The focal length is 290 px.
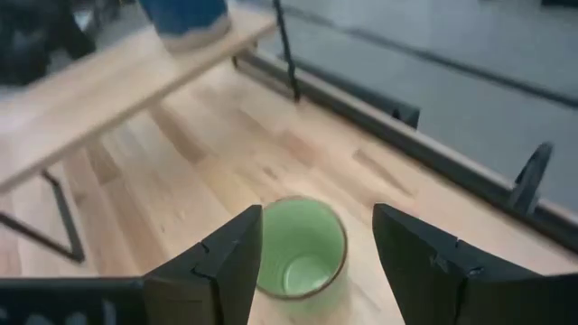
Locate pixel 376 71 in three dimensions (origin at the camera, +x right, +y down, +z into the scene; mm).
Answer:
(567, -608, 1928)

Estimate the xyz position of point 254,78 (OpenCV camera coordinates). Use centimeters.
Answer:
(-7.2, -17.4, 59.2)

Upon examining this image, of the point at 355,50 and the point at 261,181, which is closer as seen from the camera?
the point at 261,181

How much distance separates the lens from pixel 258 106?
532 millimetres

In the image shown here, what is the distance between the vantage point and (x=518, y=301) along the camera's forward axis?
1.84 inches

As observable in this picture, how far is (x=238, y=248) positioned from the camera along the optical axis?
0.07m

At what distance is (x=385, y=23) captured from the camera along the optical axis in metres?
2.28

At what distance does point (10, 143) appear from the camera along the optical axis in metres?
0.33

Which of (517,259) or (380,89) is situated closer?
(517,259)

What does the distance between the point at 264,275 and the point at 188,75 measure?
10.04 inches

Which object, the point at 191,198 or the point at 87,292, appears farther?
the point at 191,198

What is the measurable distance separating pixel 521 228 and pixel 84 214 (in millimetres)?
579

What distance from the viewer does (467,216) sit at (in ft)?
1.09

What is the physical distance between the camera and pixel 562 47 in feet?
5.65

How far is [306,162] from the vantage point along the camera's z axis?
42.8 cm

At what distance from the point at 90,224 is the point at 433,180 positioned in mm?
483

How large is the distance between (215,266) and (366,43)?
2350 millimetres
